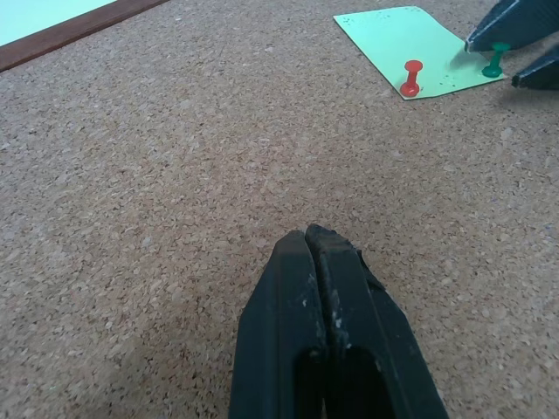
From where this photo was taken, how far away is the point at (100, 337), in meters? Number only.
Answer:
0.09
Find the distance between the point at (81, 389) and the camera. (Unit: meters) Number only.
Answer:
0.08
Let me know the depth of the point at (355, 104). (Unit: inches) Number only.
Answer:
6
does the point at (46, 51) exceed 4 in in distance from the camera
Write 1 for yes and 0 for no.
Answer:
1
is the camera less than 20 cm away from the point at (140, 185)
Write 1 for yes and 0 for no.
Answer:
1
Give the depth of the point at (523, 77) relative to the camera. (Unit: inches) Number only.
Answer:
5
